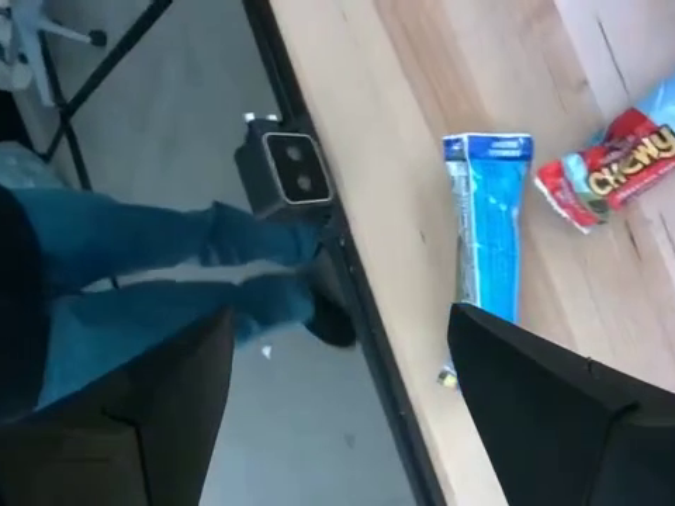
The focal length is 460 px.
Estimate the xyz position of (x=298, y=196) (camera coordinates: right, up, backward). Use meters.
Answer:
(-0.022, 0.031, -0.250)

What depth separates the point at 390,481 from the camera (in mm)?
1033

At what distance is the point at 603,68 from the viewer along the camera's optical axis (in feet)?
0.666

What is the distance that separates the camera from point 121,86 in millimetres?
1734

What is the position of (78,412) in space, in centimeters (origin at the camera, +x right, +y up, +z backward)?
(-3.4, -2.1, -5.7)

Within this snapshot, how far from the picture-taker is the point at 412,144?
0.254 metres

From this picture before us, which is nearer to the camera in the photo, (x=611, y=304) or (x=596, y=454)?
(x=596, y=454)

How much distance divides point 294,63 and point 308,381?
954mm

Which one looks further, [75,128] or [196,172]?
[75,128]

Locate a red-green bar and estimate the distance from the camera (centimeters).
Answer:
(627, 148), 18.5 centimeters

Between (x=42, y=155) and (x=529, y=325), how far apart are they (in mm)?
2474

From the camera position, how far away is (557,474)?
0.073m

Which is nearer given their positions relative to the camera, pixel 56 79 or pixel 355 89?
pixel 355 89

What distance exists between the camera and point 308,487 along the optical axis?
1.192 m

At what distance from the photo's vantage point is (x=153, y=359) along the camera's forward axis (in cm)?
7.4

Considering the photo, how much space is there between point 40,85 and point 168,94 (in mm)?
794

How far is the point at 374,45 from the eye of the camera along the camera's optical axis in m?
0.258

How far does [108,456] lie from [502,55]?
23.5 centimetres
